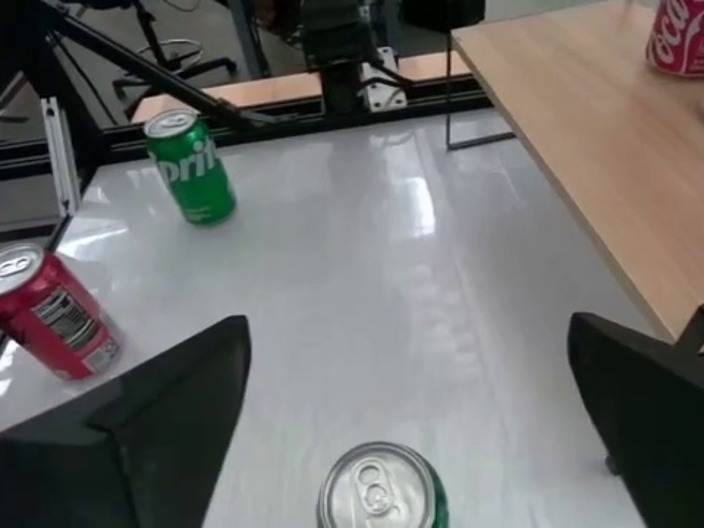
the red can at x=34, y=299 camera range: 36.2 cm
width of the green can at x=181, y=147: 6.1 cm
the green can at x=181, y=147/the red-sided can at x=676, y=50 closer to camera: the red-sided can
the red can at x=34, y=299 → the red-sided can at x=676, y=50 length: 54.2 cm
